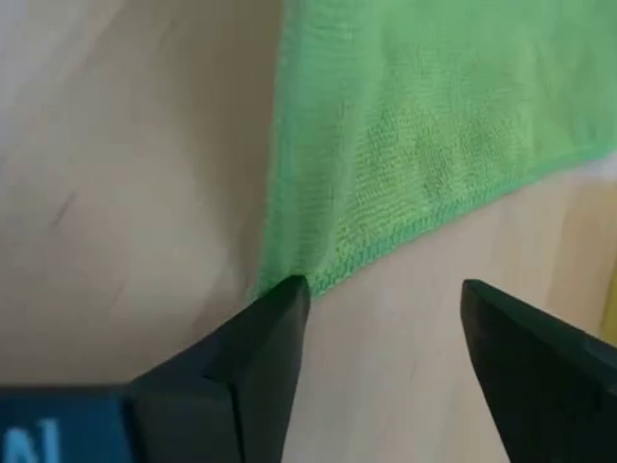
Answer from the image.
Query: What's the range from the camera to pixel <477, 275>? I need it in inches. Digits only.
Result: 6.0
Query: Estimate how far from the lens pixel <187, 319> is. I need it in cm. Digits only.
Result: 9.4
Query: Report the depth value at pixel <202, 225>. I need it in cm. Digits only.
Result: 9.7
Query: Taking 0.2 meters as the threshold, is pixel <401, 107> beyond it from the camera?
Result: no
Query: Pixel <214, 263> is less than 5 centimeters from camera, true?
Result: no
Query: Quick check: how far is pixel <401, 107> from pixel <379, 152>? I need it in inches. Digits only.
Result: 0.8
